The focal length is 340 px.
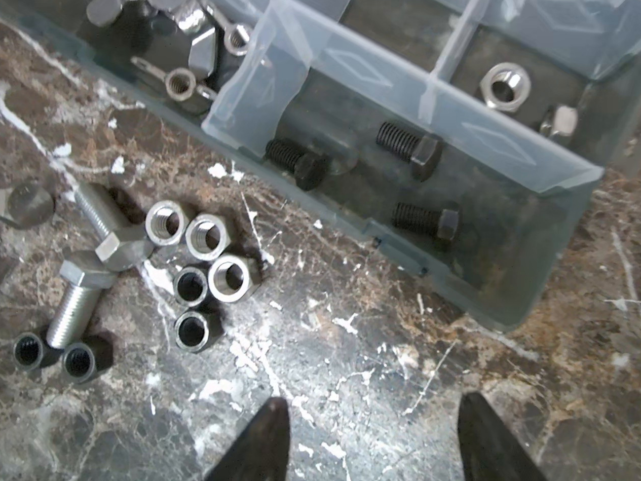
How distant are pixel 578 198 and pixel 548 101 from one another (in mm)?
73

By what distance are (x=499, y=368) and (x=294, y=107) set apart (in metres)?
0.174

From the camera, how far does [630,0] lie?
10.9 centimetres

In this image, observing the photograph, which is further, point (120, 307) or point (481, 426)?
point (120, 307)

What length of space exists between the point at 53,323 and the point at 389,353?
185 millimetres

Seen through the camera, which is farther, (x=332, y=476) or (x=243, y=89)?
(x=332, y=476)

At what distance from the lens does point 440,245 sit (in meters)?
0.160

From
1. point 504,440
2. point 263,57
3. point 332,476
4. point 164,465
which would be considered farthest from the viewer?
point 164,465

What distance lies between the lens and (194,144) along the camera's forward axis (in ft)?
0.711

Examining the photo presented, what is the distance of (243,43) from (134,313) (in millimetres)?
159

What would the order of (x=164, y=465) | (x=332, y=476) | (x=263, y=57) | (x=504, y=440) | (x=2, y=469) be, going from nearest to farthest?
(x=504, y=440)
(x=263, y=57)
(x=332, y=476)
(x=164, y=465)
(x=2, y=469)

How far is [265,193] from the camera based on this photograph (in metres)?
0.205

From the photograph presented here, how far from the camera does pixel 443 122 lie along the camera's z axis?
0.499 ft

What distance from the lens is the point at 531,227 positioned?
157mm

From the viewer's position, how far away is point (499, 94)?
0.168m

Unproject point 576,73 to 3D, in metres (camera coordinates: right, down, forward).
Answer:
(0.136, -0.084, 0.158)

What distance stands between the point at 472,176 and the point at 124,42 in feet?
0.733

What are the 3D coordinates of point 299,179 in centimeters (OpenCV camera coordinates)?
(-0.9, -3.0, 17.9)

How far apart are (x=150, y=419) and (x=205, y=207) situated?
11.7 centimetres

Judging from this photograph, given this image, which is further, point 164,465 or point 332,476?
point 164,465

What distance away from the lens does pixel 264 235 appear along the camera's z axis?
0.670 ft

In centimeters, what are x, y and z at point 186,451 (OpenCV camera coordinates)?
(-7.2, 10.9, 21.3)

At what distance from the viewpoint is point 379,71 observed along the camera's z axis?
0.471 ft
